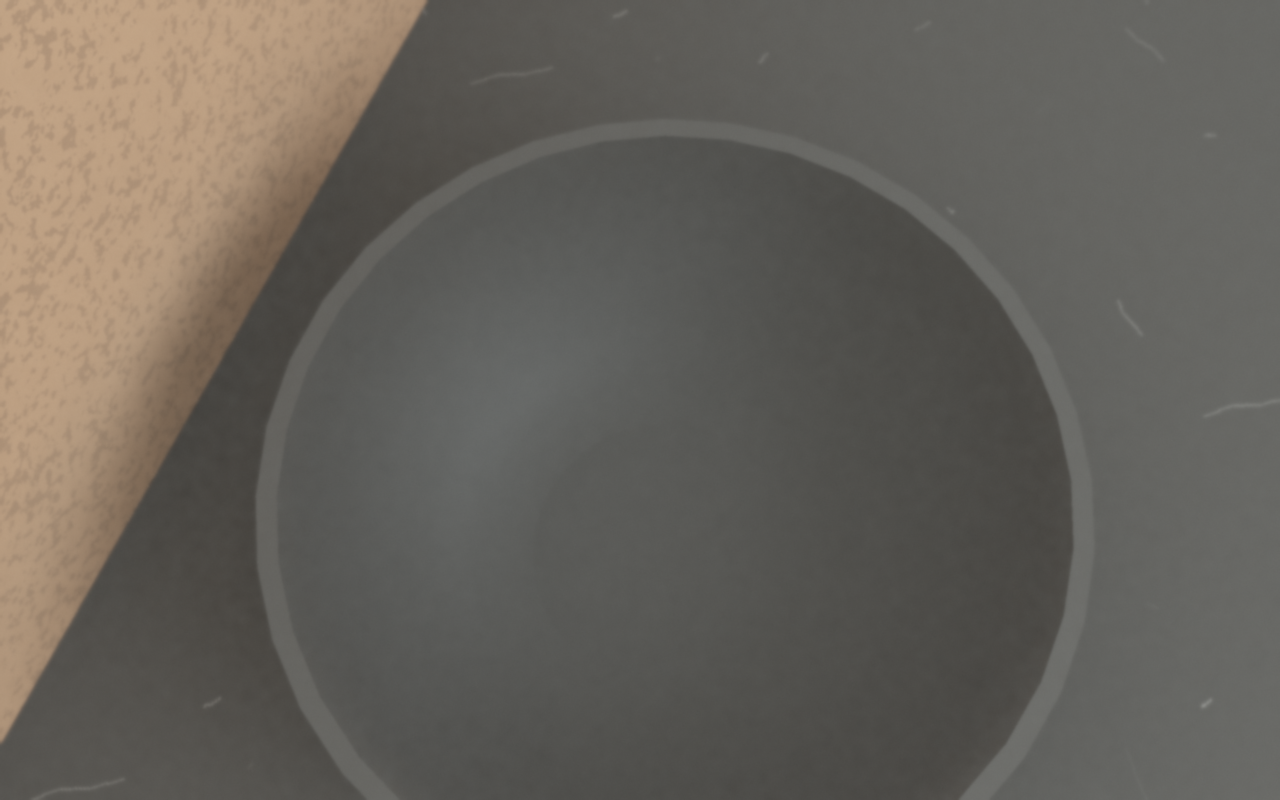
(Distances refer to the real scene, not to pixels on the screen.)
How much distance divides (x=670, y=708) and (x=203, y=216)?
0.112 metres

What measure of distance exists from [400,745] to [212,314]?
0.284 feet

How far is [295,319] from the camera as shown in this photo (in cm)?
26.0

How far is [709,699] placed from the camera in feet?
0.767

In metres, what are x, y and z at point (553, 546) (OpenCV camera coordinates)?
(-0.015, 0.025, 0.242)

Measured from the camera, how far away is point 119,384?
224 millimetres

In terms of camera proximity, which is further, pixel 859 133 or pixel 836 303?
pixel 859 133

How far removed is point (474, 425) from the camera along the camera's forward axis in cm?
24.3

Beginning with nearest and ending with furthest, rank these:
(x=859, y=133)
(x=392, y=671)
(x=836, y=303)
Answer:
(x=392, y=671)
(x=836, y=303)
(x=859, y=133)

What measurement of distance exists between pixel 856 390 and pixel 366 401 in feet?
0.275

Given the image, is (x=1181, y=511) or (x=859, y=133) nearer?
(x=1181, y=511)

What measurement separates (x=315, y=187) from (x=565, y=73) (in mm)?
54

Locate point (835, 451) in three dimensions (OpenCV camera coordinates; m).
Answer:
(0.034, 0.009, 0.246)

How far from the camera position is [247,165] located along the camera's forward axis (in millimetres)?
236

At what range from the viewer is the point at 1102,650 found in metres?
0.242

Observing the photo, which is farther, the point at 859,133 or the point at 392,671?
the point at 859,133

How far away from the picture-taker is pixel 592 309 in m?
0.246

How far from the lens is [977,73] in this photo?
0.278 metres

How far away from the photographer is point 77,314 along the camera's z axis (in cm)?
20.3

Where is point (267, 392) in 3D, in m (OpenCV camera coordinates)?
(-0.068, -0.001, 0.255)

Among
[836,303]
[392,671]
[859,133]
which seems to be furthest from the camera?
[859,133]

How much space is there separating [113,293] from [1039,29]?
0.606 ft

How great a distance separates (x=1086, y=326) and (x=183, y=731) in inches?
6.97
